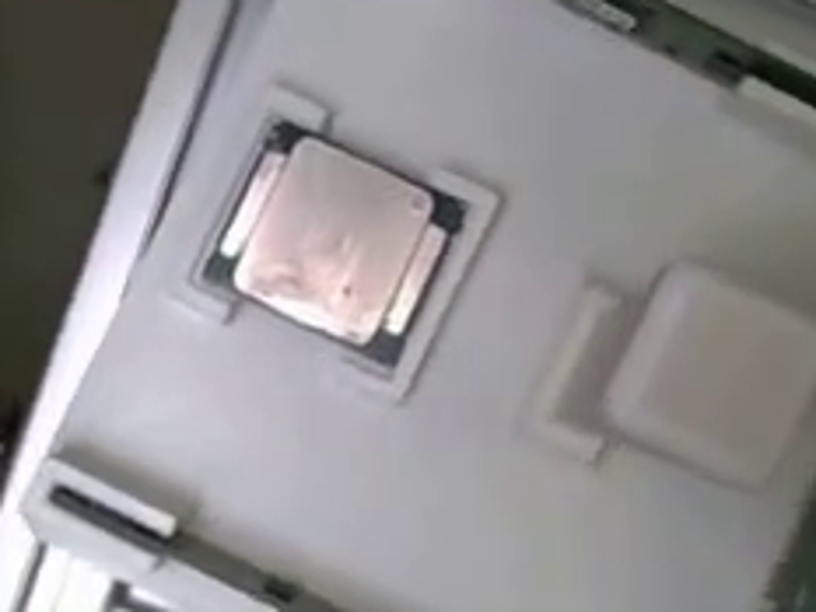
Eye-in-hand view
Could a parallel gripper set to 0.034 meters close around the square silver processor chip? nope
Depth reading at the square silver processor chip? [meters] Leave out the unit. 0.335
